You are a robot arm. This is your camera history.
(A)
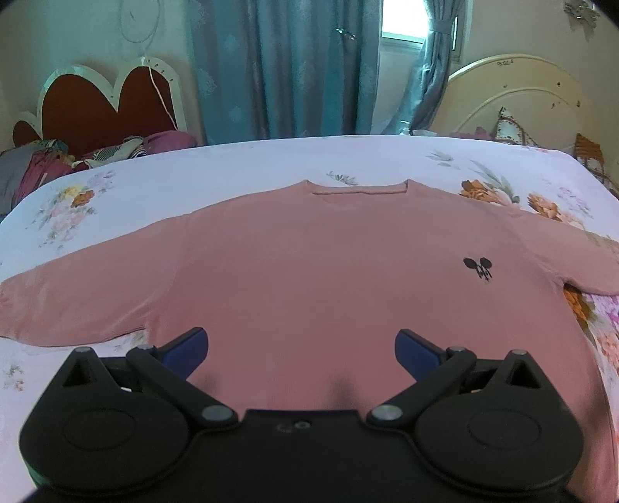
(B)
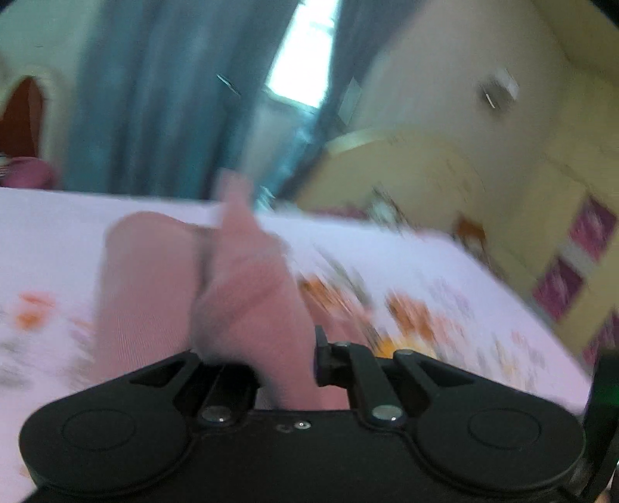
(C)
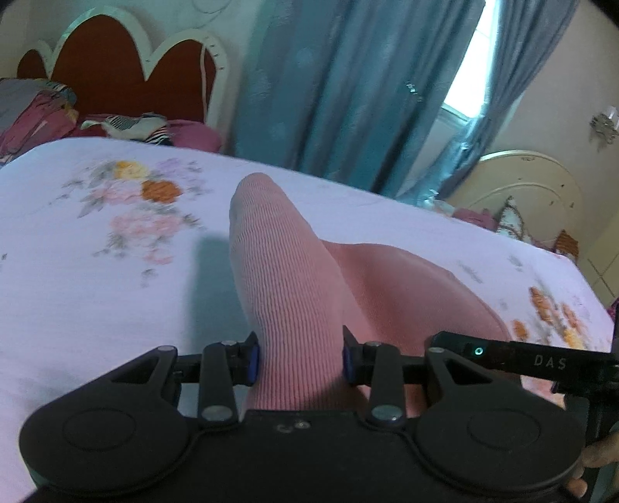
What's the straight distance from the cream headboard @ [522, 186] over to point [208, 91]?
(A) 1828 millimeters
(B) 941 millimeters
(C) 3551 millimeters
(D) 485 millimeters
A
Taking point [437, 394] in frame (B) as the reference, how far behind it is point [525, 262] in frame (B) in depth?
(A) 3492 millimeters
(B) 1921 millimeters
B
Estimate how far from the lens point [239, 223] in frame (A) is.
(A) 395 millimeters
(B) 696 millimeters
A
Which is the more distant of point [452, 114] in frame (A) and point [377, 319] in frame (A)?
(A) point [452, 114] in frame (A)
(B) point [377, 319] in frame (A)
A
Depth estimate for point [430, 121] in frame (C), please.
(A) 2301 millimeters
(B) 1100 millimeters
B
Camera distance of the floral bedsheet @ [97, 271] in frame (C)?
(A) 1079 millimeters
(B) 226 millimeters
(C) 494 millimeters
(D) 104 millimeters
B
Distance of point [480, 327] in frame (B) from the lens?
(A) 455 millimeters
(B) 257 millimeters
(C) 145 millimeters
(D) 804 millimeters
A
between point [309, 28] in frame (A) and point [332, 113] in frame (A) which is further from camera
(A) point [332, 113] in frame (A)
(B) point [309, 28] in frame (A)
A
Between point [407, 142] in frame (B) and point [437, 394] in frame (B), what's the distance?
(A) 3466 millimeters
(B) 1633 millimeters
B
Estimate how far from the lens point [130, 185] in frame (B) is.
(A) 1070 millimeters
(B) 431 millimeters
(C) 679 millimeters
A
